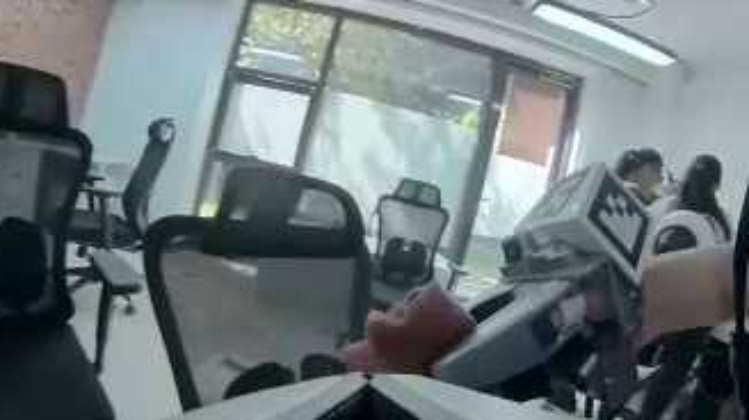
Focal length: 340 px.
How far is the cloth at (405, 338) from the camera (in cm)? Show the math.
Real size: about 4.2 cm
Opposite edges: (381, 311), (430, 365)
Size in the image = sqrt((430 - 381)^2 + (365 - 311)^2) = 73 px
Depth = focal length * real size / size in the image = 340 * 4.2 / 73 = 19.6 cm
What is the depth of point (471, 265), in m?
3.317
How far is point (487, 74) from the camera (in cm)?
324.5
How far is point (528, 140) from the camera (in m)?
3.253
